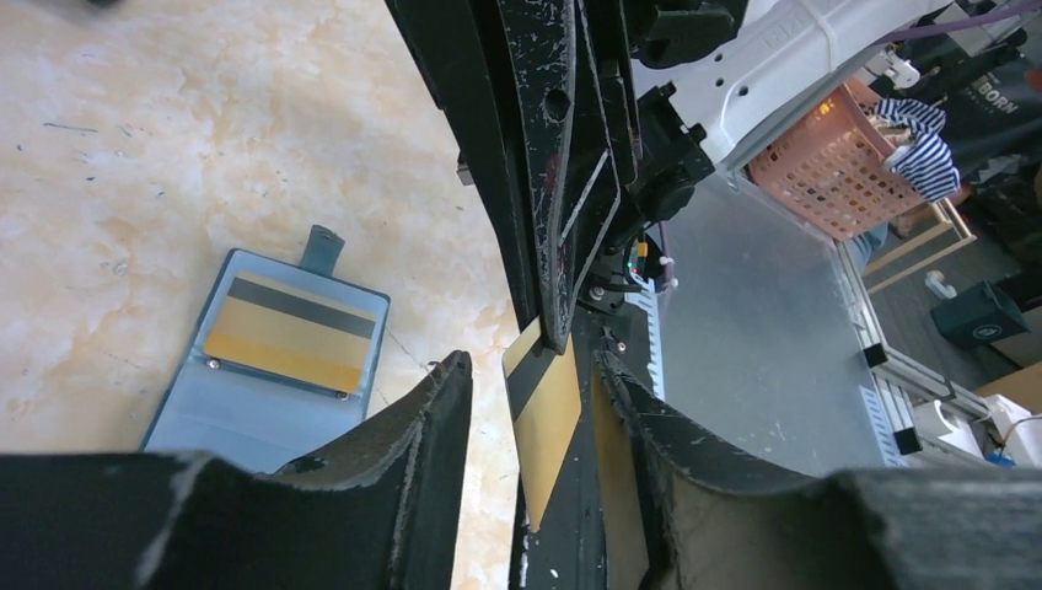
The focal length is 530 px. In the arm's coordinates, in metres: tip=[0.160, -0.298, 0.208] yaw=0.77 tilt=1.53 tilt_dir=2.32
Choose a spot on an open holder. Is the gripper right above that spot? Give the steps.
Open holder: pixel (198, 424)
Where the gripper would land: (515, 378)
Error right in the image ≈ -0.093 m
Error up in the image ≈ 0.030 m, ignoring height (the point only appears below the landing spot because of the viewpoint)
Image right, in the arm's axes = (cos(yaw), sin(yaw)) = (cos(0.77), sin(0.77)) = (0.718, 0.696)
Image up, in the arm's axes = (-sin(yaw), cos(yaw)) = (-0.696, 0.718)
Move = error right · image right + error up · image up = -0.093 · (0.718, 0.696) + 0.030 · (-0.696, 0.718) = (-0.088, -0.043) m
New position = tip + move = (0.160, -0.298) + (-0.088, -0.043) = (0.072, -0.341) m
Length of the move = √((-0.088)² + (-0.043)²) = 0.098 m
Lined up (within 0.02 m)? 0.098 ≥ 0.02, so no
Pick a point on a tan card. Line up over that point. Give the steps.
Tan card: pixel (547, 424)
Where the gripper would land: (515, 378)
Error right in the image ≈ 0.021 m
Error up in the image ≈ -0.003 m
Image right, in the arm's axes = (cos(yaw), sin(yaw)) = (cos(0.77), sin(0.77)) = (0.718, 0.696)
Image up, in the arm's axes = (-sin(yaw), cos(yaw)) = (-0.696, 0.718)
Move = error right · image right + error up · image up = 0.021 · (0.718, 0.696) + (-0.003) · (-0.696, 0.718) = (0.017, 0.012) m
New position = tip + move = (0.160, -0.298) + (0.017, 0.012) = (0.177, -0.286) m
Length of the move = √(0.017² + 0.012²) = 0.021 m
Already lined up (within 0.02 m)? 0.021 ≥ 0.02, so no
